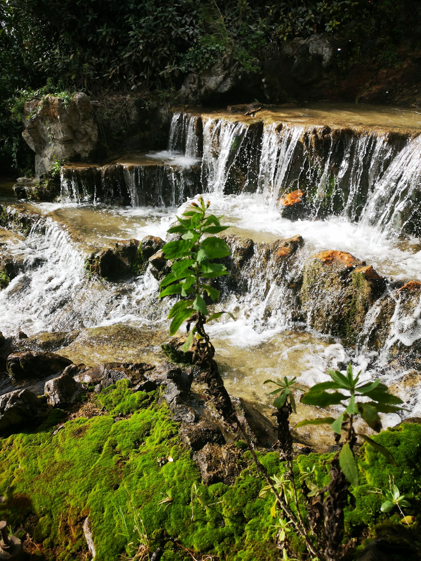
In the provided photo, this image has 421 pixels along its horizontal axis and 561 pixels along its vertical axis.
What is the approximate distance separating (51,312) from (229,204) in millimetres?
4440

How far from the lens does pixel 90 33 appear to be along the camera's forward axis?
11031 mm

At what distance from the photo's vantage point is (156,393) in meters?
2.39

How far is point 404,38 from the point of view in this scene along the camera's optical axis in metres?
10.4

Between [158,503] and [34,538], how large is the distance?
0.53m

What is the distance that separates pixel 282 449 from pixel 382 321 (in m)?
4.13

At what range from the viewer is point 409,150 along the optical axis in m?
6.75

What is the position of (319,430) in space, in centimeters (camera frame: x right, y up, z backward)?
(107, -147, -378)

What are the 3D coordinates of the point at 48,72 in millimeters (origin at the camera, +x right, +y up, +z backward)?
(-4756, 6111, -11336)

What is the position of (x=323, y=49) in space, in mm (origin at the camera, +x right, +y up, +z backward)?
(3101, 6377, -10625)

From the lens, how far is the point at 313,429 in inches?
147

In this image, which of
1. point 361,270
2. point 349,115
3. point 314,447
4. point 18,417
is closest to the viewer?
point 18,417

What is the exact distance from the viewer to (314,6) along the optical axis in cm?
1059

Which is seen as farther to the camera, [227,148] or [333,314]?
[227,148]

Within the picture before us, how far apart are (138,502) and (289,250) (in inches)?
191

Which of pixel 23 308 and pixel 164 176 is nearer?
pixel 23 308

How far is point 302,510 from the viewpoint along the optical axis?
145 cm

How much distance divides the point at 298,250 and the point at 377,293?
4.64 feet

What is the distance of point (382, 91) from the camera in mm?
10625

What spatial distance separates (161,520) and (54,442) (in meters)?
0.79

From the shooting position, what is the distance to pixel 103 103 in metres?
10.8

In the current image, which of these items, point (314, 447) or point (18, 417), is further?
point (314, 447)

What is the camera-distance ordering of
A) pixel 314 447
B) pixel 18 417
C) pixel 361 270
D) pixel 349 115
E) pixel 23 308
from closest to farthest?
pixel 18 417
pixel 314 447
pixel 361 270
pixel 23 308
pixel 349 115
